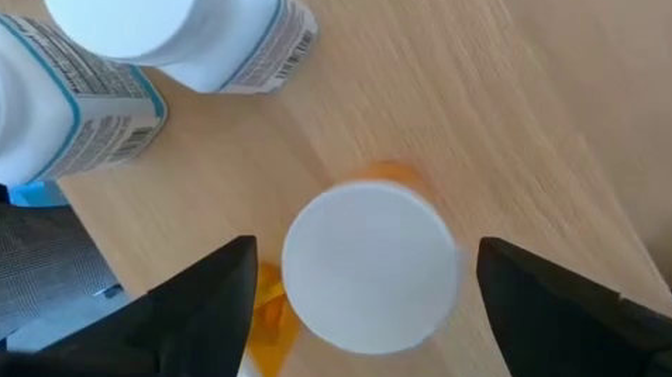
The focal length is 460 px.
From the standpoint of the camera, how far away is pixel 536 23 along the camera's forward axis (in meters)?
0.198

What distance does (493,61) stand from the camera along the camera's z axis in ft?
0.534

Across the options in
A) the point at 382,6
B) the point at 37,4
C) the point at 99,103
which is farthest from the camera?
the point at 37,4

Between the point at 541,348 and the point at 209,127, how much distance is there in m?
0.145

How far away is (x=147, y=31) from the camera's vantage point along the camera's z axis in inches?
3.76

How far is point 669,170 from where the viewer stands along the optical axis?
20.0 centimetres

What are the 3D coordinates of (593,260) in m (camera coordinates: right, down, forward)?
(0.096, 0.027, 0.170)

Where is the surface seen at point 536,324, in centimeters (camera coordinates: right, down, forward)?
(3.6, 2.5, 8.4)

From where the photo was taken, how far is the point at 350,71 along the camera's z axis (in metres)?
0.172

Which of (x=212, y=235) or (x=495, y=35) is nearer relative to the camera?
(x=495, y=35)

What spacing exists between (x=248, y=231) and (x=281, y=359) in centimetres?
5.3

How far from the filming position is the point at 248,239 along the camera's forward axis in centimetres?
10.2

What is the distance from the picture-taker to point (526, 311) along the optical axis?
0.087 meters

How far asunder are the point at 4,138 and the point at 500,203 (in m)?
0.159

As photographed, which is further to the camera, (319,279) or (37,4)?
(37,4)

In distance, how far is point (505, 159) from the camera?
0.169 meters

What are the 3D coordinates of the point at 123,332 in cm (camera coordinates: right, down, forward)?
(-2.8, 1.9, 6.0)

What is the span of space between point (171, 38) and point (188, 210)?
10.9 cm

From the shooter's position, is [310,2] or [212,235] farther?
[212,235]

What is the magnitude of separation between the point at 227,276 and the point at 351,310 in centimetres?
4.5

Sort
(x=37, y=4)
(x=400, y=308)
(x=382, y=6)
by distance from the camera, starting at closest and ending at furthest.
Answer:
(x=400, y=308), (x=382, y=6), (x=37, y=4)

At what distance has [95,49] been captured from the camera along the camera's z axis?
0.099 metres

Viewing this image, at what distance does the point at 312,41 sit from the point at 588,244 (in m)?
0.126
